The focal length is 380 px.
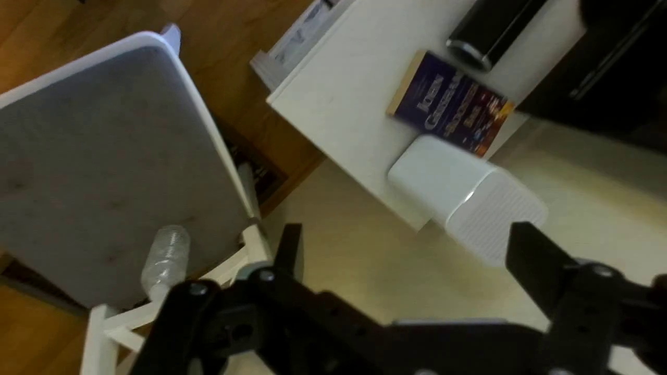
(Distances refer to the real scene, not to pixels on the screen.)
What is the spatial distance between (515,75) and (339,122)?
0.309 meters

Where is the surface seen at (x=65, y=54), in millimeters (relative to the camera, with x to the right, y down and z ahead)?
(-686, -343, 971)

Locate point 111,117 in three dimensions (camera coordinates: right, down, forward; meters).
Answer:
(-0.362, -0.116, 0.616)

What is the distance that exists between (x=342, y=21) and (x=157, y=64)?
30.8 cm

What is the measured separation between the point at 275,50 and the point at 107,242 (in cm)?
59.6

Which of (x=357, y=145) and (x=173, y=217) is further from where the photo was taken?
(x=173, y=217)

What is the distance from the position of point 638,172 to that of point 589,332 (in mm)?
587

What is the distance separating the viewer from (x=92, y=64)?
22.97 inches

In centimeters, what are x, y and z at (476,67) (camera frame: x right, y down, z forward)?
(20.8, -18.2, 56.8)

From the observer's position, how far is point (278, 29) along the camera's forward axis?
1.074m

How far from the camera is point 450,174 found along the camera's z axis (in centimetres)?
50.8

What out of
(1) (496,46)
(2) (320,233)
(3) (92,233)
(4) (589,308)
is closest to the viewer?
(4) (589,308)

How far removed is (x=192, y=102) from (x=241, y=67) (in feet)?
1.575

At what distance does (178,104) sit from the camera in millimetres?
640

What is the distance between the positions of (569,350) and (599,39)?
2.182 feet

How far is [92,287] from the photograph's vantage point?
0.731m

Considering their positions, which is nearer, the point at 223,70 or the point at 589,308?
the point at 589,308

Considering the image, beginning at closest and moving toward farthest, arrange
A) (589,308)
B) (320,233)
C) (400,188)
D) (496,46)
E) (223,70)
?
1. (589,308)
2. (496,46)
3. (400,188)
4. (320,233)
5. (223,70)

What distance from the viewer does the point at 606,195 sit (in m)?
0.549

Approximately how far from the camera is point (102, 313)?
0.740 metres

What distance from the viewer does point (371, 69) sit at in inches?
21.98

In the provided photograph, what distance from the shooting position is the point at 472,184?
46.8 cm

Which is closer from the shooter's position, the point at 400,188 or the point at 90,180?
the point at 400,188
